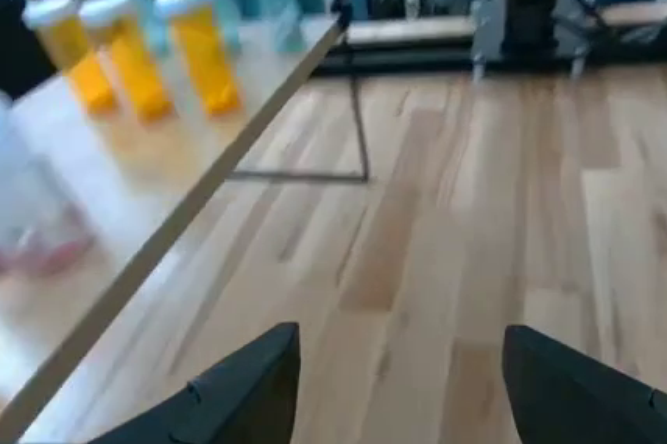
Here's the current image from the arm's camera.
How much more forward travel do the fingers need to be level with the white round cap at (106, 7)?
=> Approx. 19.2 centimetres
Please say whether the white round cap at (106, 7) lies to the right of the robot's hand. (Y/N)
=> N
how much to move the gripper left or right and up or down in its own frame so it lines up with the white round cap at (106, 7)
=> 14.5 centimetres to the left, 9.1 centimetres up
